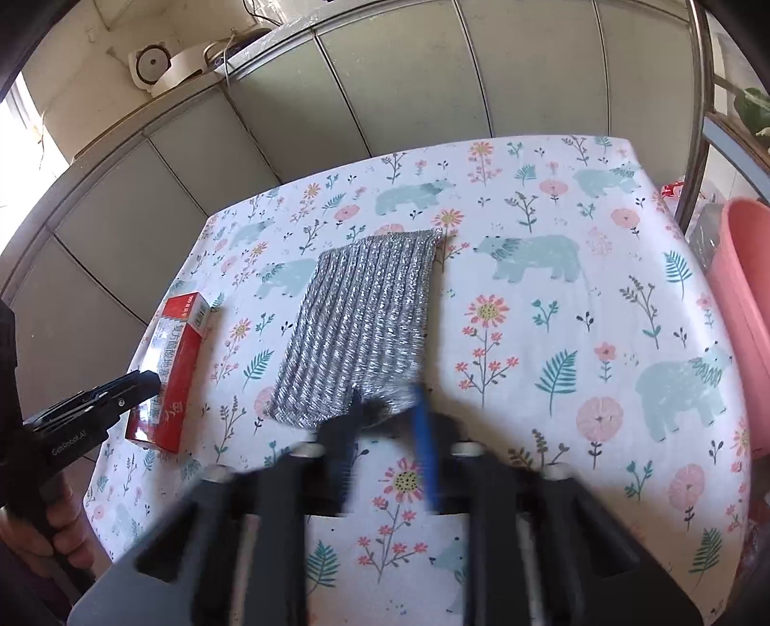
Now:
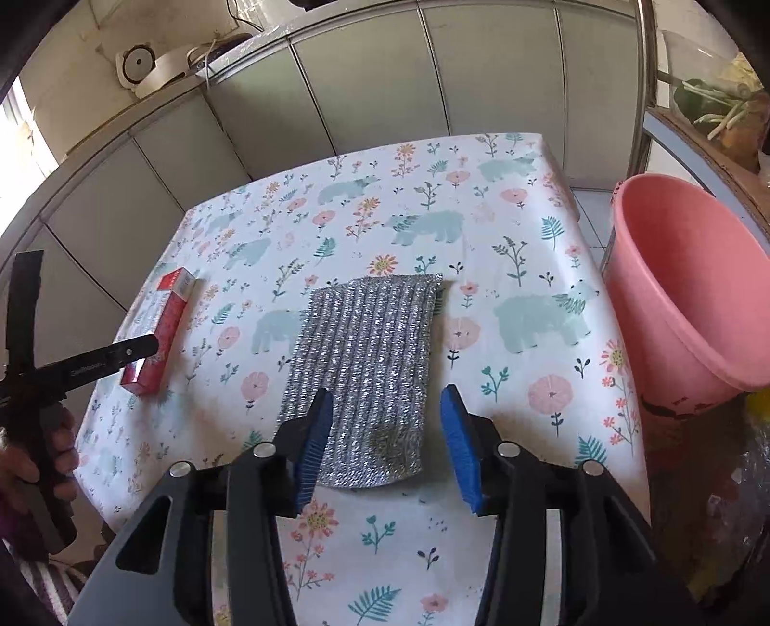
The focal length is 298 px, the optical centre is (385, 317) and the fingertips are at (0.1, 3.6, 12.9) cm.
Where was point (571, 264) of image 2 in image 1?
[705, 320]
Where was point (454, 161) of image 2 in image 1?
[542, 166]
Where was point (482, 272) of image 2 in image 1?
[615, 328]
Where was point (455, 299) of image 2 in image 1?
[591, 368]
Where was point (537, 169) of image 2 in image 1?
[641, 185]
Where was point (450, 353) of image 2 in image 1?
[592, 447]
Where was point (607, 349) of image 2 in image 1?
[738, 430]
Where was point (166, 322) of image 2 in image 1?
[180, 364]
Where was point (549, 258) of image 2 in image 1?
[679, 309]
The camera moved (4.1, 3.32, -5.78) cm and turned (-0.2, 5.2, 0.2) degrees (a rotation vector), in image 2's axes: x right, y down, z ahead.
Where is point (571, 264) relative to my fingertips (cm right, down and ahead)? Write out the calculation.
Same point in image 1: (705, 320)
Lens distortion: too large to triangulate
Depth ≈ 15.6 cm
Right of the camera ≈ 11.5 cm
Down from the camera ≈ -3.3 cm
From the fingertips = (right, down, depth) - fingertips = (11.5, -3.3, 15.6) - (0.1, 3.6, 12.9) = (11.4, -6.9, 2.7) cm
Between the fingers? no
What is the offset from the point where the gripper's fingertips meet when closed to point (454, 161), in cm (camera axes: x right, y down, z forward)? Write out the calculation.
Same point in image 1: (542, 166)
Lens distortion: too large to triangulate
Depth ≈ 26.4 cm
Right of the camera ≈ 6.9 cm
Down from the camera ≈ -15.7 cm
From the fingertips = (right, down, depth) - fingertips = (6.9, -15.7, 26.4) - (0.1, 3.6, 12.9) = (6.8, -19.3, 13.5) cm
Between the fingers? no
